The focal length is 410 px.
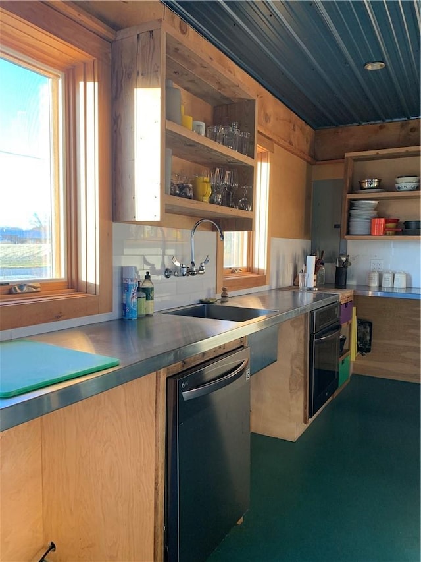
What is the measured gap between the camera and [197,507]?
5.19 ft

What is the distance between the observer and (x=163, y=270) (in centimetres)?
233

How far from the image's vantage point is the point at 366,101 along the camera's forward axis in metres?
3.59

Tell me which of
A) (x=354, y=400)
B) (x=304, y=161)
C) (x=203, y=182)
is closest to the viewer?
(x=203, y=182)

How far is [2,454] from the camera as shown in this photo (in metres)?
1.48

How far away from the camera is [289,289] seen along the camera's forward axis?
12.2ft

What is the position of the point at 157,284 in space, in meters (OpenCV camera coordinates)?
(-0.29, 0.02, 2.29)

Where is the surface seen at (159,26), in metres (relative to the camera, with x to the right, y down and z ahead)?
(-0.21, -1.07, 1.74)

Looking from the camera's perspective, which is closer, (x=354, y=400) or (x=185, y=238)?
(x=185, y=238)

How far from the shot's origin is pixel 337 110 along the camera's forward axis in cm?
382

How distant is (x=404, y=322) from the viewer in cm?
409

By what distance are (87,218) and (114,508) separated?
118cm

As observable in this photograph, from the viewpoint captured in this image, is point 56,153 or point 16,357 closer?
point 16,357

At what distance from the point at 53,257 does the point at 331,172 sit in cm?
341

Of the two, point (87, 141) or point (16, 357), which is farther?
point (87, 141)

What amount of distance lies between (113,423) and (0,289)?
0.68 metres

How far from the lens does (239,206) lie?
8.70 ft

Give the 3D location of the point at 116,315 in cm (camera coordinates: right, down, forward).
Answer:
(-46, 17, 200)

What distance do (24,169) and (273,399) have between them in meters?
2.14

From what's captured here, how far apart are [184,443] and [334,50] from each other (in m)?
2.54

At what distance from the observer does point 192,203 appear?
2051mm

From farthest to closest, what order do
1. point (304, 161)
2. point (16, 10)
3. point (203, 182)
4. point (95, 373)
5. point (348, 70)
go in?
point (304, 161) → point (348, 70) → point (203, 182) → point (16, 10) → point (95, 373)

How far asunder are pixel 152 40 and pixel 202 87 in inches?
26.4
